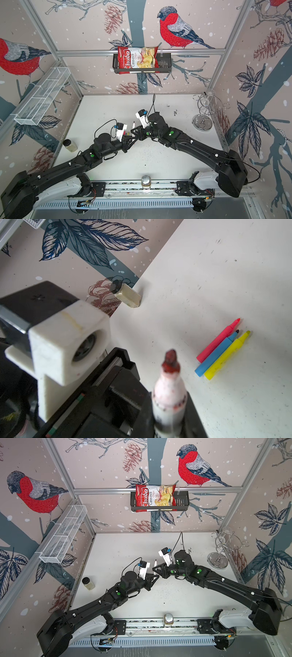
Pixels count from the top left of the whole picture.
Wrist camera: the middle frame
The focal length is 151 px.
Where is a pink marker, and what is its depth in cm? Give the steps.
Position in the image: (217, 341)
Opposite edges: (198, 360), (240, 319)
Apparent size = √((240 − 198)² + (360 − 319)²) = 59 px
True size ≈ 11.7 cm
Distance = focal length × true size ÷ apparent size = 151 × 11.7 ÷ 59 = 29.9 cm
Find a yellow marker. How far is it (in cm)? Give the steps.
Position in the image: (227, 356)
Opposite edges: (206, 377), (249, 331)
Apparent size = √((249 − 206)² + (377 − 331)²) = 63 px
True size ≈ 11.9 cm
Distance = focal length × true size ÷ apparent size = 151 × 11.9 ÷ 63 = 28.5 cm
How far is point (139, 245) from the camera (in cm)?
62.3
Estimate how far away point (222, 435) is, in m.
0.25
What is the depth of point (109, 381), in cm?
12.7
